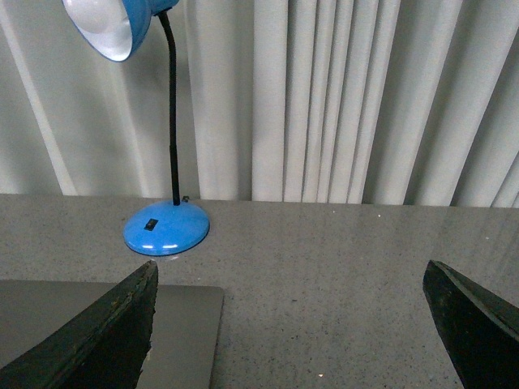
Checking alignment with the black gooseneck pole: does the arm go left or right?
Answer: Left.
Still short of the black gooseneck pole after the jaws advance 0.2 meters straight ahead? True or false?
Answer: True.
